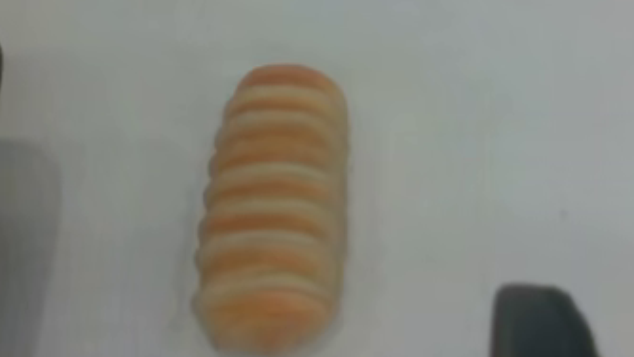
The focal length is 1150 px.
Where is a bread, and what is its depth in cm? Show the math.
Position in the image: (272, 206)
Endpoints: (204, 208), (348, 218)
Size in the image = √((348 - 204)² + (218 - 208)²) = 144 px
True size ≈ 6.4 cm
Distance = focal length × true size / size in the image = 1150 × 6.4 / 144 = 51.1 cm
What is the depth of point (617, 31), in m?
0.597
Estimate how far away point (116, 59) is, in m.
0.618
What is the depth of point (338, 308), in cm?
50.4
